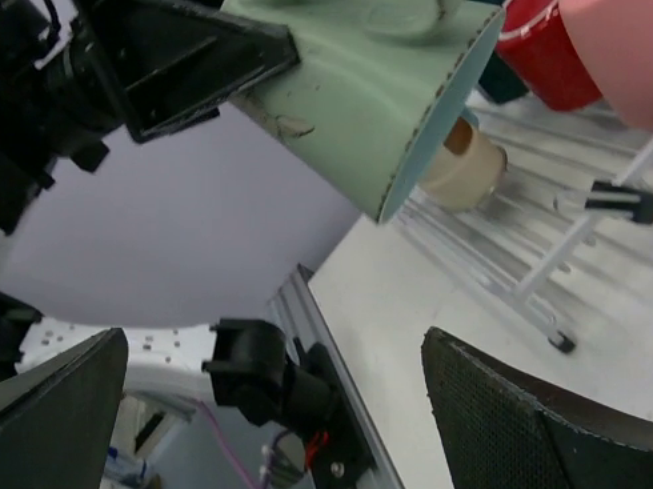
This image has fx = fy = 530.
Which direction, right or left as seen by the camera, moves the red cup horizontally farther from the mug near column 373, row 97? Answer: right
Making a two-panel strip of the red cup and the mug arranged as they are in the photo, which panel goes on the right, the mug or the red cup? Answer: the red cup
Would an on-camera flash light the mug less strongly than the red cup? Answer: no
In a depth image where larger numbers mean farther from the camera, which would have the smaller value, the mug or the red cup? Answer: the mug
